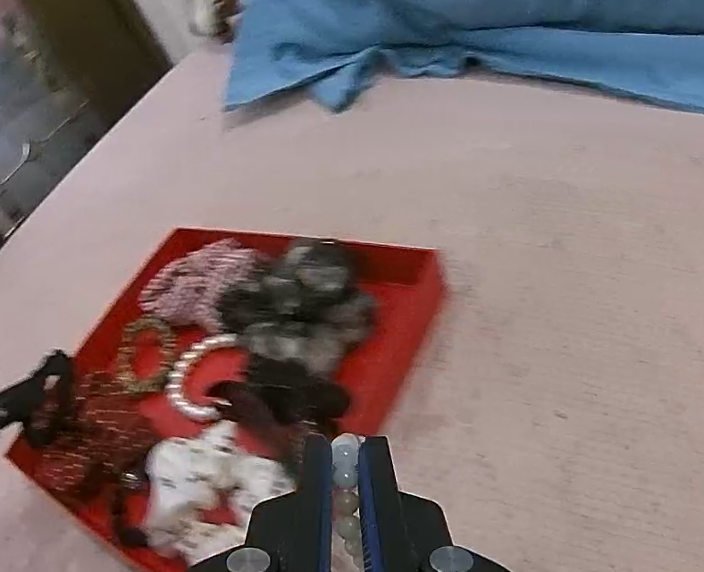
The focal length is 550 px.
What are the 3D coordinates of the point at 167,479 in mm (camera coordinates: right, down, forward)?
(-88, 92, 240)

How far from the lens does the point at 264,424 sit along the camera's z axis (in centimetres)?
27.2

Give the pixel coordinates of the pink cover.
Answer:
[703,363]

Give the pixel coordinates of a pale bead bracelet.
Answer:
[347,470]

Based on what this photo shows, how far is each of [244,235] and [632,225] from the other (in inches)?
10.65

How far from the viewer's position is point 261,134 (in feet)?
1.900

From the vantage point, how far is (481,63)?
53.3 centimetres

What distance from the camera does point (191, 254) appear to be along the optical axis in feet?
1.334

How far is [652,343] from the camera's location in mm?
266

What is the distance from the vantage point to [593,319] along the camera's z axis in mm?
291

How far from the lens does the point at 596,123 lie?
40.5 cm

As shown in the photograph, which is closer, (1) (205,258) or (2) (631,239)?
(2) (631,239)

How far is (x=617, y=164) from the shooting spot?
366 millimetres

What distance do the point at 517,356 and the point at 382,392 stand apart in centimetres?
7.9

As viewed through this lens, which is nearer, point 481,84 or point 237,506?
point 237,506

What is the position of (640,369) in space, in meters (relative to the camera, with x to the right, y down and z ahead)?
(0.153, 0.043, 0.260)

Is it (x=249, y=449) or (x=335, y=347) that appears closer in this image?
(x=249, y=449)

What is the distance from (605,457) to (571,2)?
0.409 m

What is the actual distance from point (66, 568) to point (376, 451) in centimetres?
29.0
